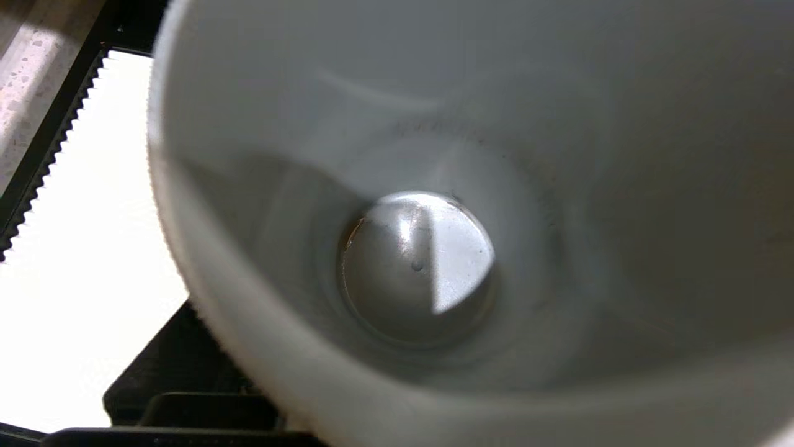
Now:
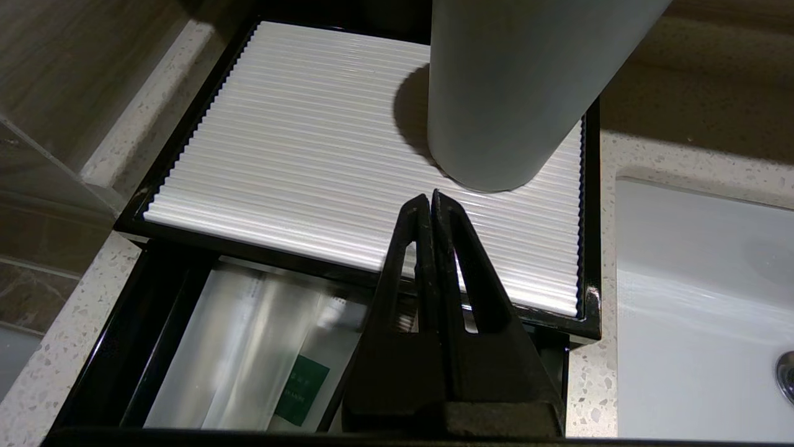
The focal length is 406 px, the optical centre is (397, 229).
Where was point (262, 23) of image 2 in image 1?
[110, 55]
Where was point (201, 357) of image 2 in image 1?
out of view
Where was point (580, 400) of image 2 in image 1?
out of view
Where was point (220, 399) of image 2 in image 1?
out of view
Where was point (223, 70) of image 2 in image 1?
[50, 142]
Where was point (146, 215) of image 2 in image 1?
out of view
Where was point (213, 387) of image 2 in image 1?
out of view
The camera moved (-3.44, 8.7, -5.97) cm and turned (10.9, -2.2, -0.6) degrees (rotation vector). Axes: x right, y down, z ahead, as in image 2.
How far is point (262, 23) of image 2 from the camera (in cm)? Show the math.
Match in image 1: (110, 55)
Lens distortion: small
Corrected for the turn = (110, 55) rotated by (-10.9, 2.2, 0.6) degrees = (150, 141)
Parallax in y = 141 − 23 = 118 px
Pixels from centre = 141 − 229 = -88 px
Depth = (focal length × move down − pixels from centre × move ahead) / parallax = (406 × 8.7 − (-88) × (-5.97)) / 118 = (3532.2 − 525.36) / 118 = 3006.84 / 118 = 25.5 cm
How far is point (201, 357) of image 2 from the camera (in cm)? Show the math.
Match in image 1: out of view, so can't triangulate
Depth by eye ≈ 20.0 cm
